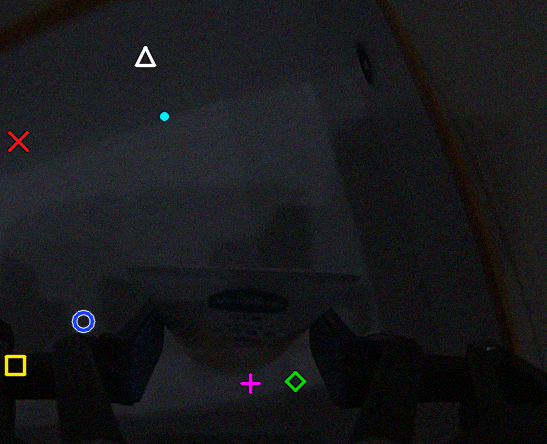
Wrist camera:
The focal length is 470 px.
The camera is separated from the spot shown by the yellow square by 0.077 m.
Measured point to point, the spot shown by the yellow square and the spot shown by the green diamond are 0.160 m apart.
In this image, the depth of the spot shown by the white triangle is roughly 0.222 m.
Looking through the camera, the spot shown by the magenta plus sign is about 0.221 m away.
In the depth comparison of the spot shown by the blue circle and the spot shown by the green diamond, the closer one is the spot shown by the green diamond.
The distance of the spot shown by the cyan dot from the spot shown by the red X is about 0.094 m.
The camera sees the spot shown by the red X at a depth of 0.258 m.
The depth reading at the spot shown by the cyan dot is 0.273 m.
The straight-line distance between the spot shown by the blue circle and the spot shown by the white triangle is 0.150 m.
